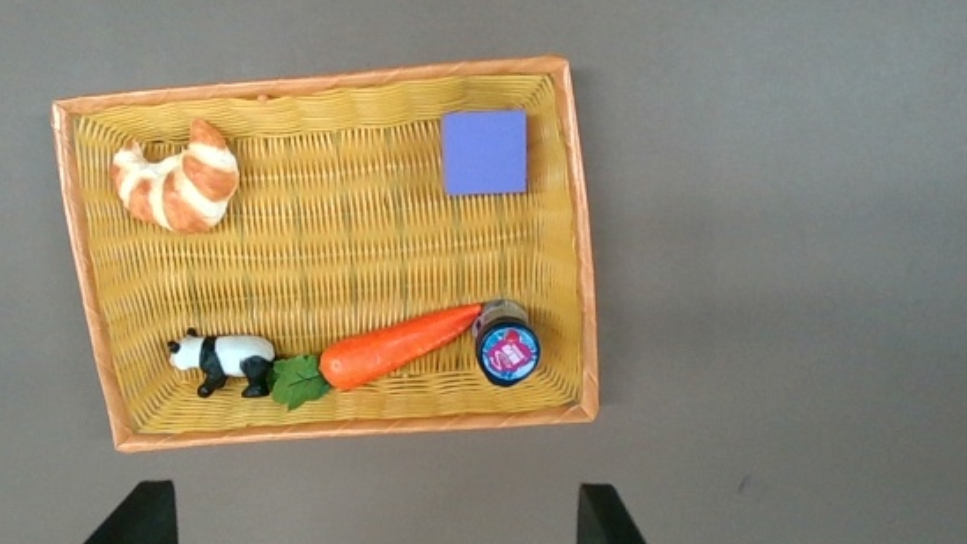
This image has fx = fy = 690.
Pick the item nearer the photo's left edge: the carrot or the croissant?
the croissant
Trimming a strip off just one side edge, which side, right or left, would you crop to cut out the croissant but keep the carrot?
left
